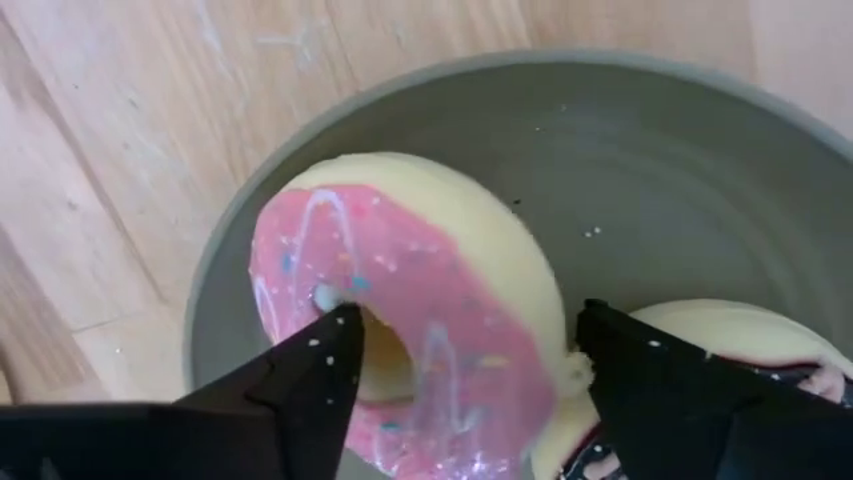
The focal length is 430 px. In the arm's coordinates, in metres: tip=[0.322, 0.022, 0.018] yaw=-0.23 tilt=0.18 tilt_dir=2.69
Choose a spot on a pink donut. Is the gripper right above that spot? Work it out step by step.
Pink donut: pixel (400, 267)
Where the gripper would land: (470, 314)
Error right in the picture ≈ -0.014 m
Error up in the picture ≈ 0.017 m
Picture right, in the arm's axes = (cos(yaw), sin(yaw)) = (cos(-0.23), sin(-0.23)) = (0.974, -0.228)
Picture up, in the arm's axes = (-sin(yaw), cos(yaw)) = (0.228, 0.974)
Move = error right × picture right + error up × picture up = -0.014 × (0.974, -0.228) + 0.017 × (0.228, 0.974) = (-0.010, 0.020) m
Goal = tip + move = (0.322, 0.022) + (-0.010, 0.020) = (0.312, 0.042) m
Distance to move = √((-0.010)² + 0.020²) = 0.022 m
Lined up (within 0.02 m)? 0.022 ≥ 0.02, so no
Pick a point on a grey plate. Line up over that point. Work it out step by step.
Grey plate: pixel (640, 147)
Where the gripper would land: (470, 314)
Error right in the picture ≈ 0.041 m
Error up in the picture ≈ 0.040 m
Picture right, in the arm's axes = (cos(yaw), sin(yaw)) = (cos(-0.23), sin(-0.23)) = (0.974, -0.228)
Picture up, in the arm's axes = (-sin(yaw), cos(yaw)) = (0.228, 0.974)
Move = error right × picture right + error up × picture up = 0.041 × (0.974, -0.228) + 0.040 × (0.228, 0.974) = (0.049, 0.030) m
Goal = tip + move = (0.322, 0.022) + (0.049, 0.030) = (0.371, 0.052) m
Distance to move = √(0.049² + 0.030²) = 0.057 m
Lined up to begin with (within 0.02 m)? 0.057 ≥ 0.02, so no
